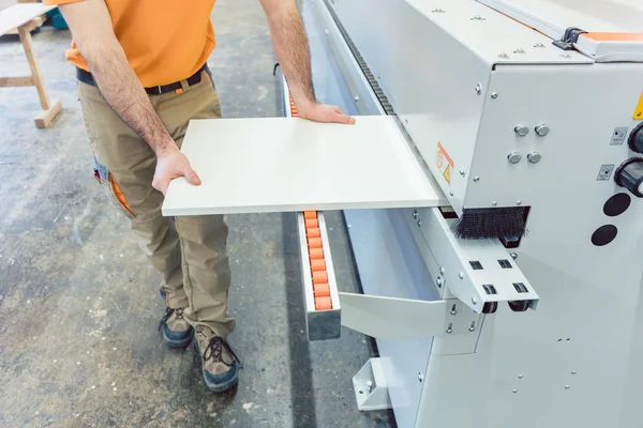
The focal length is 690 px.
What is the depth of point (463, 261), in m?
1.393
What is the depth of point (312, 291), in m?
1.427
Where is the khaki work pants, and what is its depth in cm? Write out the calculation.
Position in the image: (143, 202)
Endpoints: (95, 87), (220, 335)
Size in the image = sqrt((220 - 95)**2 + (335 - 87)**2) = 278 px
Actual size ~ 81.3 cm
Depth = focal length * actual size / size in the image = 690 * 81.3 / 278 = 201.8 cm
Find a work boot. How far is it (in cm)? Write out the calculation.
Position in the image: (217, 361)
Endpoints: (203, 325), (228, 388)
Size in the image = sqrt((228 - 203)**2 + (388 - 325)**2) = 68 px
Actual size ~ 21.1 cm
Depth = focal length * actual size / size in the image = 690 * 21.1 / 68 = 214.1 cm
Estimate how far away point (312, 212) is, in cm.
155.9
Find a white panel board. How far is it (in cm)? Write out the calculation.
Position in the image: (298, 167)
Endpoints: (172, 182), (420, 167)
Size in the image = sqrt((420 - 172)**2 + (182 - 167)**2) = 248 px
Actual size ~ 59.2 cm
Depth = focal length * actual size / size in the image = 690 * 59.2 / 248 = 164.7 cm
